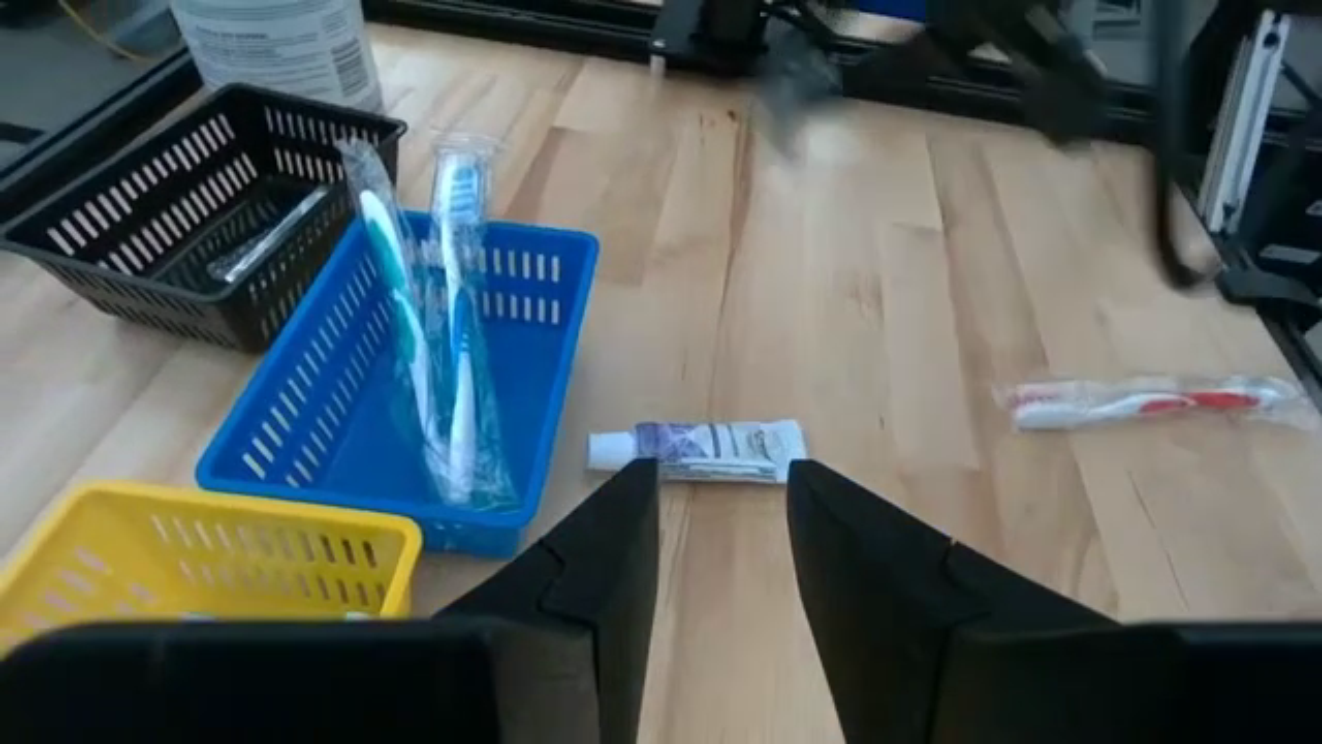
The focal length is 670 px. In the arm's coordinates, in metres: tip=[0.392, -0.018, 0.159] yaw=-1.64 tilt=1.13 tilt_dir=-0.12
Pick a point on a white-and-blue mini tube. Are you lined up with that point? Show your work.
White-and-blue mini tube: pixel (693, 445)
Going straight down, the gripper lands: below the image
Error right in the image ≈ 0.014 m
Error up in the image ≈ 0.118 m
Image right, in the arm's axes = (cos(yaw), sin(yaw)) = (cos(-1.64), sin(-1.64)) = (-0.069, -0.998)
Image up, in the arm's axes = (-sin(yaw), cos(yaw)) = (0.998, -0.069)
Move = error right * image right + error up * image up = 0.014 * (-0.069, -0.998) + 0.118 * (0.998, -0.069) = (0.117, -0.022) m
Target = tip + move = (0.392, -0.018) + (0.117, -0.022) = (0.509, -0.040) m
Distance to move = sqrt(0.117^2 + (-0.022)^2) = 0.119 m
Lined up (within 0.02 m)? 0.119 >= 0.02, so no
